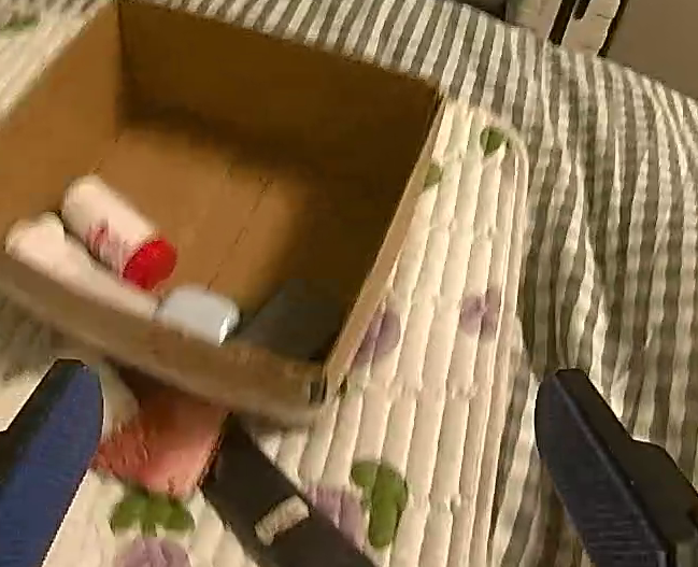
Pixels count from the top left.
> Measure the straight-line distance from the small pale container @ column 199, row 312 to the spot at pixel column 112, row 291. [cm]
5.7 centimeters
> how far is the spot at pixel column 227, row 411 from the spot at pixel column 284, row 221 in real life
[cm]
13.5 centimeters
> Of the spot at pixel column 89, row 314 and the small pale container @ column 199, row 312, which is a longer way from the camera?
the small pale container @ column 199, row 312
